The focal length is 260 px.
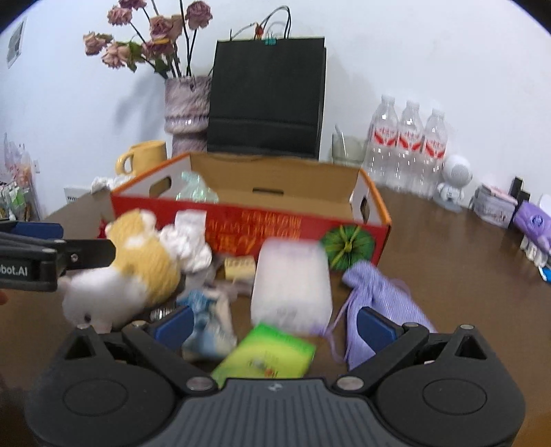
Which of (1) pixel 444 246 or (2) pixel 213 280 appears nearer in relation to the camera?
(2) pixel 213 280

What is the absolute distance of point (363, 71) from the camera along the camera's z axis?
476mm

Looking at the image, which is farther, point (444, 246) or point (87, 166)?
point (87, 166)

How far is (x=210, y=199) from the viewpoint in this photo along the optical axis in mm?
336

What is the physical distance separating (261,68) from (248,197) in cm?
29.1

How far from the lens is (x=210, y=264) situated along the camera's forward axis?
259 millimetres

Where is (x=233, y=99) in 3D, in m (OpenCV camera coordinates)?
(-0.095, -0.330, 0.494)

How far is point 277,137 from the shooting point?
51.5cm

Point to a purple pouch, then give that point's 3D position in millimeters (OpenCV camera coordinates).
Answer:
(375, 295), at (88, 42, 216)

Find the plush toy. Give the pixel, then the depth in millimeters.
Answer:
(137, 271), 188 millimeters

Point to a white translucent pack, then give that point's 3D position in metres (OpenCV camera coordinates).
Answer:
(291, 281), at (0.012, 0.028, 0.210)

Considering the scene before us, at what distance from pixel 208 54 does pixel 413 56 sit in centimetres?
53.3

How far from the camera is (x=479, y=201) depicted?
0.503 m

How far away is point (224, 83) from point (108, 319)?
527mm

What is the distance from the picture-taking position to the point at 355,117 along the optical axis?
0.546 meters

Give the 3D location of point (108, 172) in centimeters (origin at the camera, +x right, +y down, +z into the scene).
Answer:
(-67.4, -30.6, 83.4)

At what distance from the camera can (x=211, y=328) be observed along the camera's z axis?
0.180m

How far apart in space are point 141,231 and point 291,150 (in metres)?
0.393

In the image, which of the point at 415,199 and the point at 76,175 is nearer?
the point at 415,199

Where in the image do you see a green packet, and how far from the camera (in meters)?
(265, 354), 0.166 meters

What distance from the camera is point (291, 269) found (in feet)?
0.729
